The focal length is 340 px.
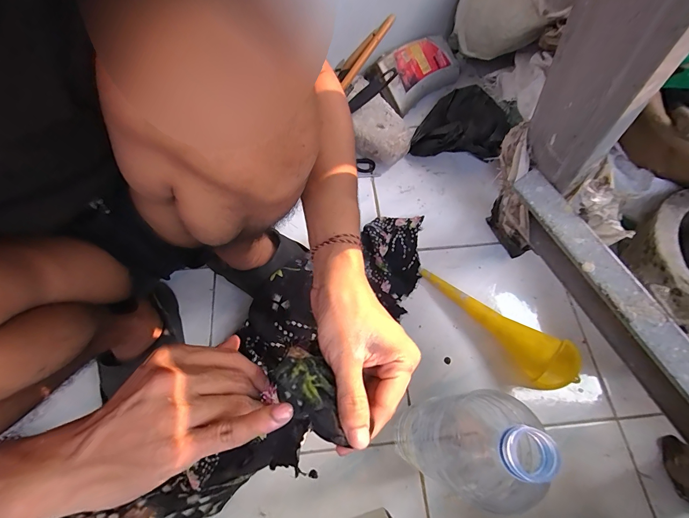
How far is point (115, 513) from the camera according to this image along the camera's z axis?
391 millimetres

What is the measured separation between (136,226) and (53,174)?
16.5 cm

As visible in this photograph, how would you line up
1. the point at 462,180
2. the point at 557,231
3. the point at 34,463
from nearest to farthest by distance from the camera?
the point at 34,463
the point at 557,231
the point at 462,180

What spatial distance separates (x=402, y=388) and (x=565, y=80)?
0.279 m

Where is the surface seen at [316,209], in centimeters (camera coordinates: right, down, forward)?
(-2.5, -4.4, 30.9)

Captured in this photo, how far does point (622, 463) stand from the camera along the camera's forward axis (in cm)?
47.7

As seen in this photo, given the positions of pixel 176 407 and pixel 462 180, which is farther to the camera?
pixel 462 180

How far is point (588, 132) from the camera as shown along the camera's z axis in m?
0.287

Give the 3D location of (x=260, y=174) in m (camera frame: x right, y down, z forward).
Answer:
(-0.046, -0.046, 0.188)

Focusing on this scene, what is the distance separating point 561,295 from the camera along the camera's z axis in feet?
1.864

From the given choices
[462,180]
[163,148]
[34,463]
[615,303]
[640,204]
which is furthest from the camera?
[462,180]

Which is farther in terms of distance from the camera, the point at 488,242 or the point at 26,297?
the point at 488,242

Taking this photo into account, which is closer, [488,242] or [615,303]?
[615,303]

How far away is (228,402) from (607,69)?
0.346 meters

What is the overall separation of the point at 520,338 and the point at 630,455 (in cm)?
21.7

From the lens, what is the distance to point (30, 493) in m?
0.192

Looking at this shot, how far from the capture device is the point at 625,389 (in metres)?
0.511

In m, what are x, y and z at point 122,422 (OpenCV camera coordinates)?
(-0.128, 0.094, 0.198)

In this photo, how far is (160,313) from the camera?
1.631 ft

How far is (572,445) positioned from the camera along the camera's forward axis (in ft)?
1.613

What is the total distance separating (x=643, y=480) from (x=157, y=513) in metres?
0.626

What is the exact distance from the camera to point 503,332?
1.676 feet

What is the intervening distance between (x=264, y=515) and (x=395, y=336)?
366 millimetres
